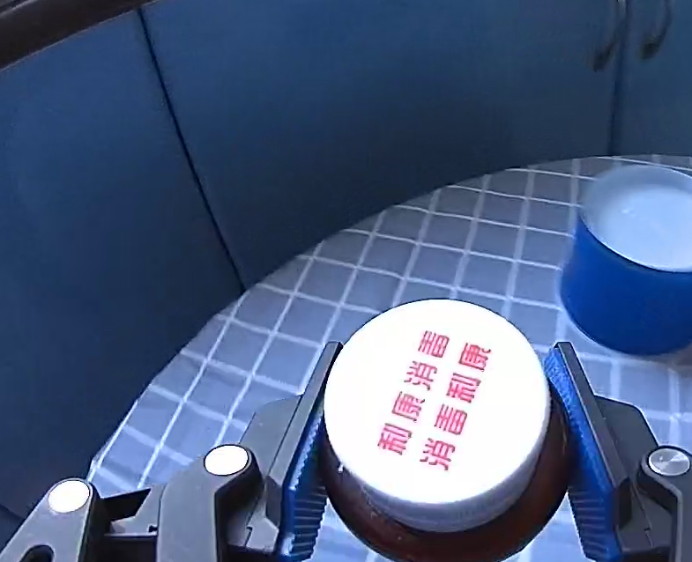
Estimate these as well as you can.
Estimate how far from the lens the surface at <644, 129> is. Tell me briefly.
The surface at <644, 129> lies at roughly 48.7 cm from the camera.
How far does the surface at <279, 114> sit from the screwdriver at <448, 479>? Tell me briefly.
There isn't a screwdriver in this view.
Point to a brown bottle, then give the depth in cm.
<442, 512>, 6.4 cm
